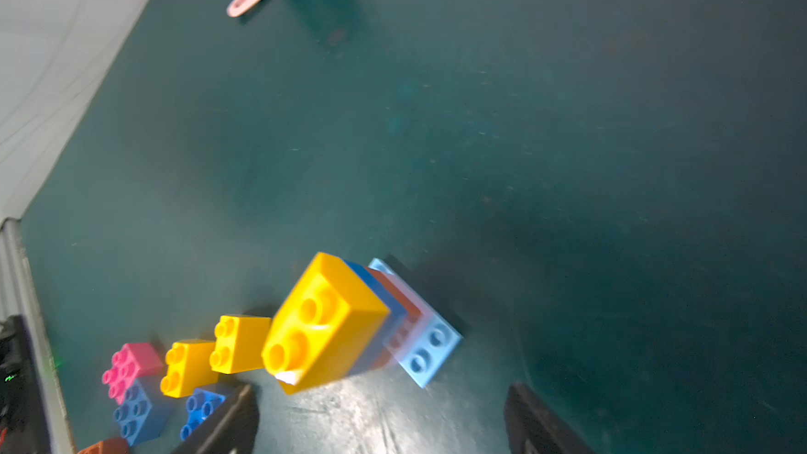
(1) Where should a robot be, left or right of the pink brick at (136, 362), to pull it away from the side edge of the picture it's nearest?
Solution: right
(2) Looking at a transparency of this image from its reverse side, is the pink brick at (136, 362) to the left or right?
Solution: right
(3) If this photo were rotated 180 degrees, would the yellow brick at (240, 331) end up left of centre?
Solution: no
